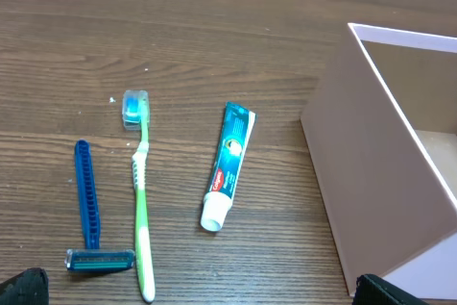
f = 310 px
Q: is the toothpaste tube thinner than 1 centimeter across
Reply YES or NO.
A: NO
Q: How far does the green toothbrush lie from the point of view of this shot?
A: 23.0 centimeters
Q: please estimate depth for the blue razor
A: 21.8 centimeters
